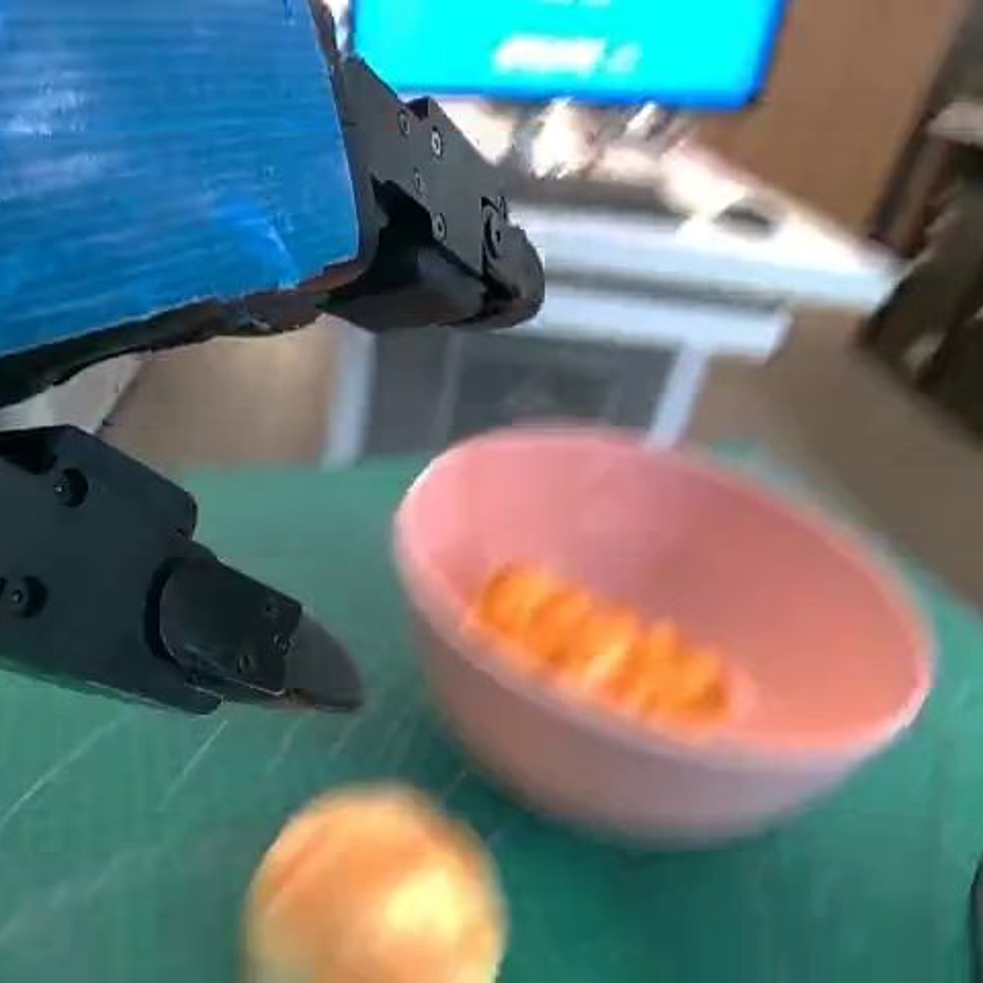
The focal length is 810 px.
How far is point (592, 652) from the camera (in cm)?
30.9
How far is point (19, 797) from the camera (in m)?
0.285
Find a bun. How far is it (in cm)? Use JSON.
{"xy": [377, 893], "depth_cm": 21.6}
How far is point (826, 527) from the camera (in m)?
0.333
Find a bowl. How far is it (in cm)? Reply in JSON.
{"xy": [750, 584], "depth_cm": 35.2}
